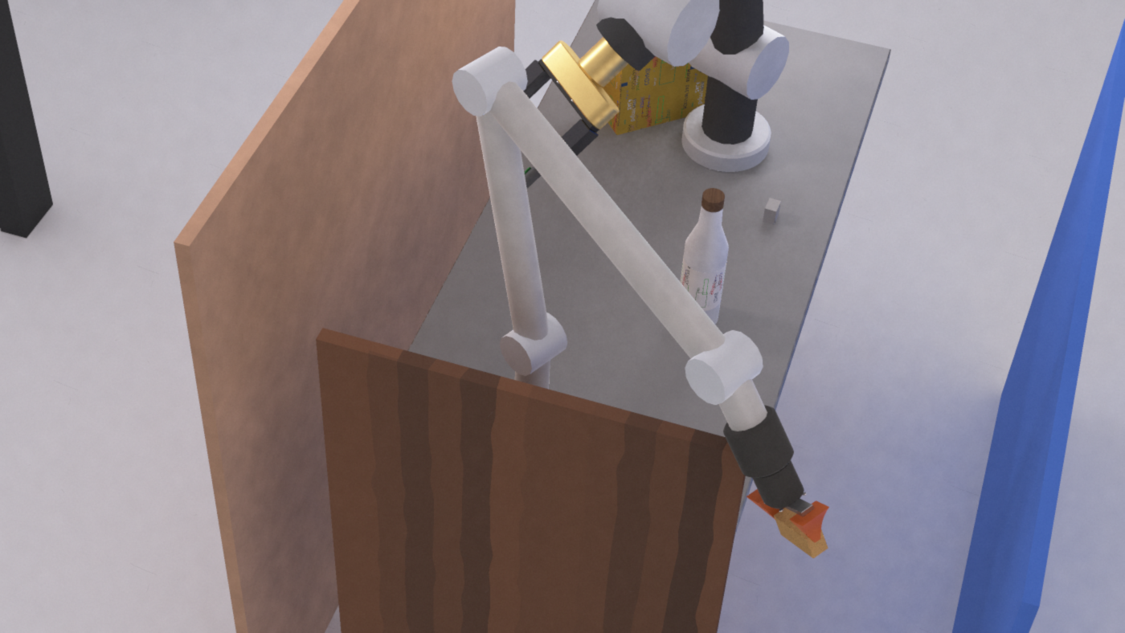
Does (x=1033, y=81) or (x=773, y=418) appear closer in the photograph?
(x=773, y=418)

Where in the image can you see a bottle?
(706, 255)

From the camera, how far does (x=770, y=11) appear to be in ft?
14.219

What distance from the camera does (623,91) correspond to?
276.1cm

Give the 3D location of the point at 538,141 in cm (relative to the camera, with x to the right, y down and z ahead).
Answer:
(-2.6, -19.5, 199.8)

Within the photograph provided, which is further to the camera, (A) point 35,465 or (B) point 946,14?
(B) point 946,14

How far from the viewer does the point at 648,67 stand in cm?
274.8

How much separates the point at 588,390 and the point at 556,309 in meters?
0.159

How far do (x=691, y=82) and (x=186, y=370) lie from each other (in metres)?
1.224

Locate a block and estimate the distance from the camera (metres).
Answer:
(771, 211), 2.677 metres

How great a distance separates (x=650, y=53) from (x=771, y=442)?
0.556m

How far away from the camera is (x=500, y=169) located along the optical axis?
81.96 inches

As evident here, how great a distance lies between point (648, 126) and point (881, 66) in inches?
17.02

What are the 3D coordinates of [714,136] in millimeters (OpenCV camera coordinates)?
(235, -279, 2763)

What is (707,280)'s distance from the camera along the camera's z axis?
2462 mm

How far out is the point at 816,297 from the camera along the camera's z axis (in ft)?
12.005

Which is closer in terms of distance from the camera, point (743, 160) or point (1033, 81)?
point (743, 160)

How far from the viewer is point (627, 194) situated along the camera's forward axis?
2.727 meters

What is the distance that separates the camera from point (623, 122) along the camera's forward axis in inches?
110.56
